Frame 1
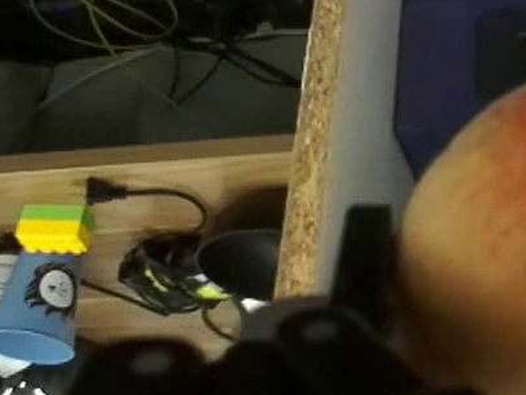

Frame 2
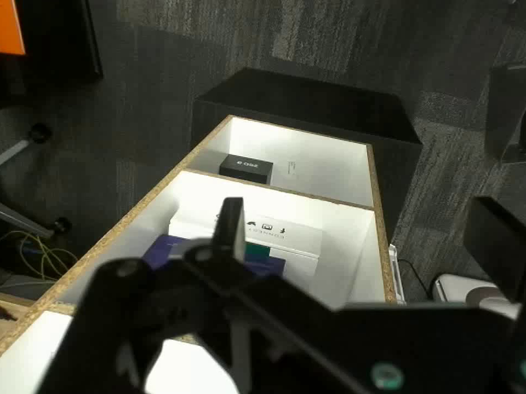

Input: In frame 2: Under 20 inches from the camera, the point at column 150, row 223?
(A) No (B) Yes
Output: (B)
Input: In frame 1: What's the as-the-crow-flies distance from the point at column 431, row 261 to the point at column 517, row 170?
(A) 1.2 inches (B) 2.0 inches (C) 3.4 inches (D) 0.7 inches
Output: (D)
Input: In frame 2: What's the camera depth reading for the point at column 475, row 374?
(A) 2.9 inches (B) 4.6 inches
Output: (A)
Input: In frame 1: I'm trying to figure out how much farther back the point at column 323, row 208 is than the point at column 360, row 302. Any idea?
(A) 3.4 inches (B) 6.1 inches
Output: (A)
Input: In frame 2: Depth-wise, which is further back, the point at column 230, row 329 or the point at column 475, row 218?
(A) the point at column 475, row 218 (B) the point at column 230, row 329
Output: (A)
